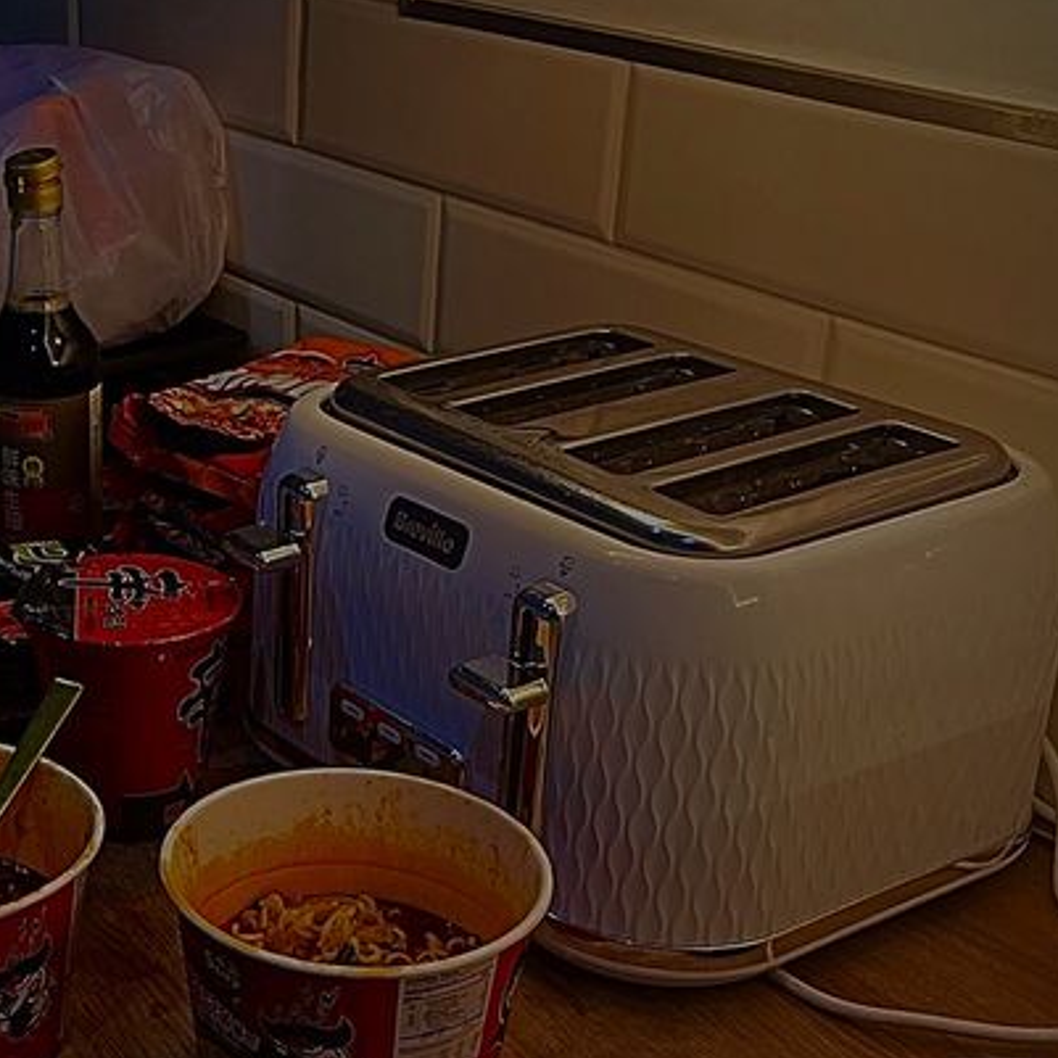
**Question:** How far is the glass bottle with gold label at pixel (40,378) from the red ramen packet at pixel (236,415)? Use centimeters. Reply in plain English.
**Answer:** Looks like 11 cm.

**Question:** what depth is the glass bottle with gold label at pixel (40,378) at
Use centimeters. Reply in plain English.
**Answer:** 142 cm, roughly.

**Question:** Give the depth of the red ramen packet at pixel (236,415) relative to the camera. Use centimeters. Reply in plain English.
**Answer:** Looks like 136 cm.

